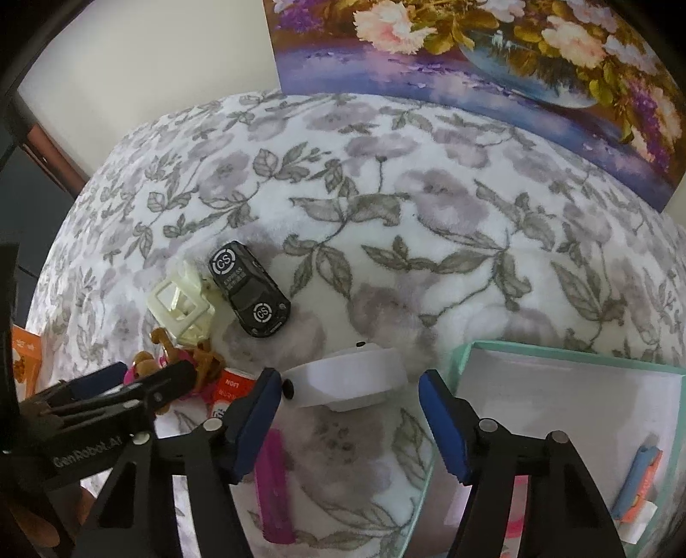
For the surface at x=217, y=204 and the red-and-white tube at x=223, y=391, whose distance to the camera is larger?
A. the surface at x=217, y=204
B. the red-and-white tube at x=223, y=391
A
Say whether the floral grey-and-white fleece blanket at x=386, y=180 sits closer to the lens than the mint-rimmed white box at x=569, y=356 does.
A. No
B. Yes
A
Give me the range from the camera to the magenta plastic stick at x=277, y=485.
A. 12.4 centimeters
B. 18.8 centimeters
A
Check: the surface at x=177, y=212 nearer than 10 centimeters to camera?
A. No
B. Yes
A
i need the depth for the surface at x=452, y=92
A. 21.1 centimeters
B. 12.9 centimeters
A
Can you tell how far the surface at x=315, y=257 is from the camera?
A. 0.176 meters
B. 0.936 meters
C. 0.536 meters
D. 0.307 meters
A
